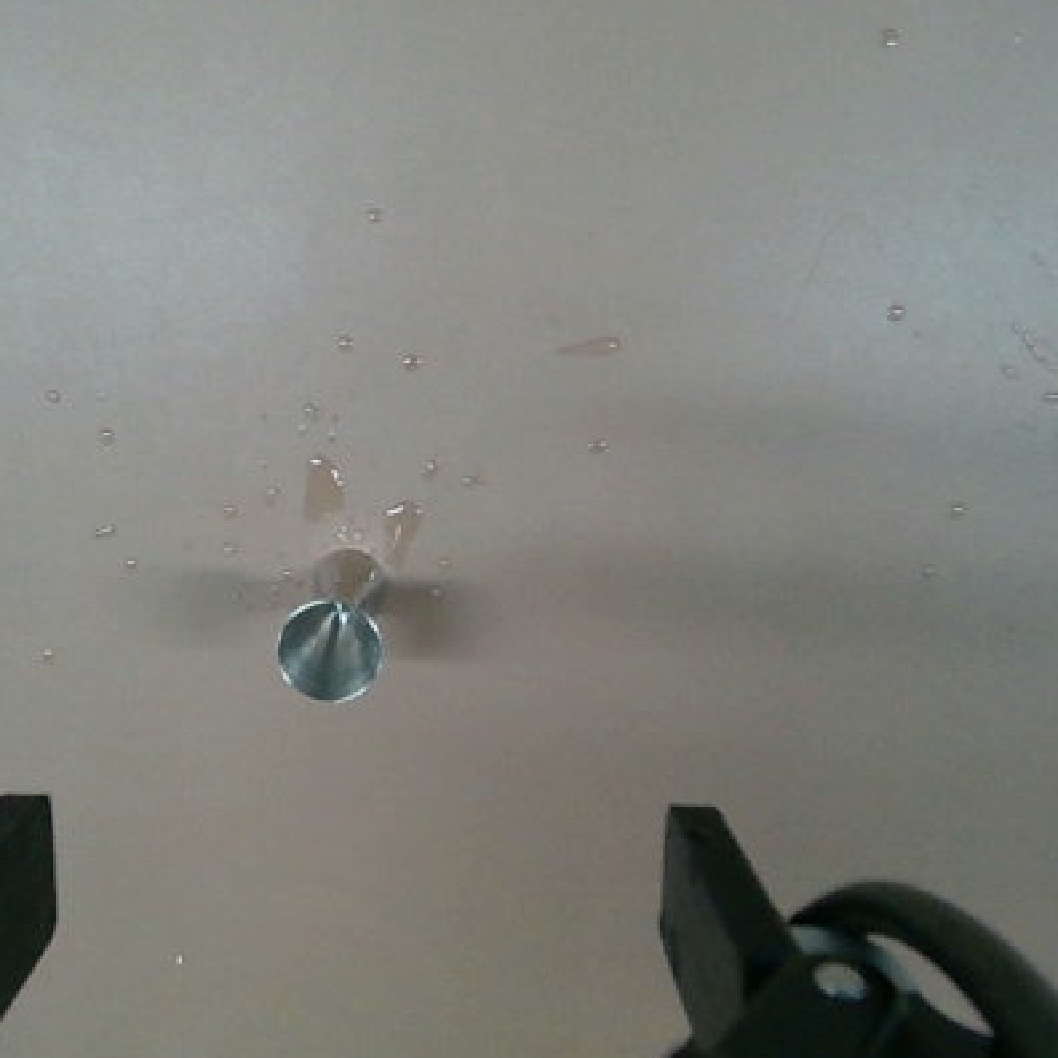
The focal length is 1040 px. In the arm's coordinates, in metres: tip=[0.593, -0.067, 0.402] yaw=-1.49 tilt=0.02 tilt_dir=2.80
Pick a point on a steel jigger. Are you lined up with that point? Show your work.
Steel jigger: pixel (329, 629)
Spot straight below the gripper: (413, 498)
Error right in the image ≈ -0.037 m
Error up in the image ≈ -0.046 m
Image right, in the arm's axes = (cos(yaw), sin(yaw)) = (cos(-1.49), sin(-1.49)) = (0.081, -0.997)
Image up, in the arm's axes = (-sin(yaw), cos(yaw)) = (0.997, 0.081)
Move = error right * image right + error up * image up = -0.037 * (0.081, -0.997) + (-0.046) * (0.997, 0.081) = (-0.049, 0.033) m
New position = tip + move = (0.593, -0.067) + (-0.049, 0.033) = (0.544, -0.034) m
Distance to move = sqrt((-0.049)^2 + 0.033^2) = 0.059 m
Lined up (within 0.02 m)? 0.059 >= 0.02, so no
